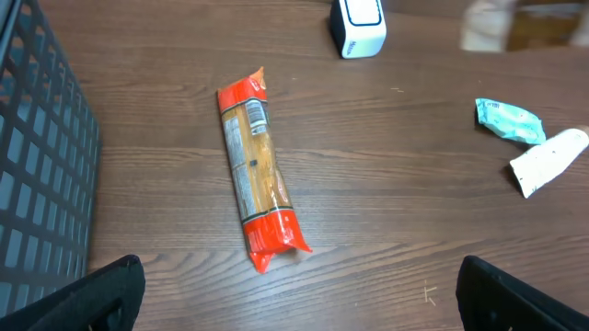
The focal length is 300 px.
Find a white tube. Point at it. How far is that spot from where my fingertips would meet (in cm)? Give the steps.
Where the fingertips would meet: pixel (292, 271), depth ≈ 9.5 cm
White tube: pixel (545, 161), depth ≈ 55.3 cm
Ahead = object depth - fingertip depth = 55.3 - 9.5 = 45.8 cm
Right of the fingertips ≈ 46.8 cm
Down from the fingertips ≈ -4.3 cm
Distance = √(ahead² + right² + down²) = √(45.8² + 46.8² + (-4.3)²) = 65.6 cm
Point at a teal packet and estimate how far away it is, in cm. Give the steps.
Position in the image: (508, 119)
Edges: (478, 114), (543, 130)
Size in the image = √((543 - 478)² + (130 - 114)²) = 67 px
Real size ≈ 13.0 cm
Distance from the camera = focal length × real size / size in the image = 300 × 13.0 / 67 = 58.2 cm
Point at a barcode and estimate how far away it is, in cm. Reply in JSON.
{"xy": [254, 108], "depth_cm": 45.5}
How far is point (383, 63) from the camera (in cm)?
62.5
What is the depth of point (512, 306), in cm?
6.8
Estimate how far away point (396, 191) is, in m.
0.506
